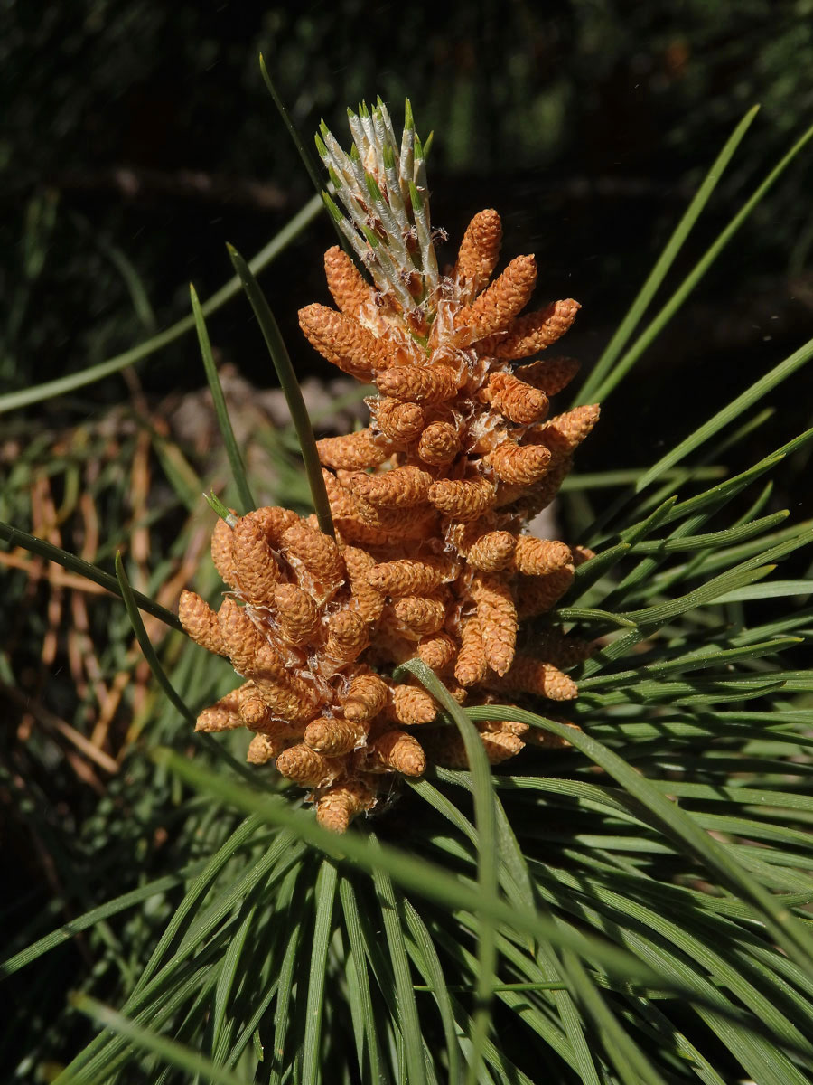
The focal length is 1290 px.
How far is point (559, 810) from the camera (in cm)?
18.3
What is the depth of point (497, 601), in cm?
16.3
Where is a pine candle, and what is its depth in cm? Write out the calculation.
Position in the image: (402, 506)
Edge pixels: (342, 826), (407, 105)
Apparent size = sqrt((407 - 342)^2 + (826 - 105)^2) = 724 px
Real size: about 9.0 cm
Depth = focal length * real size / apparent size = 1290 * 9.0 / 724 = 16.0 cm
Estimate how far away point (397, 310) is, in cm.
16.5
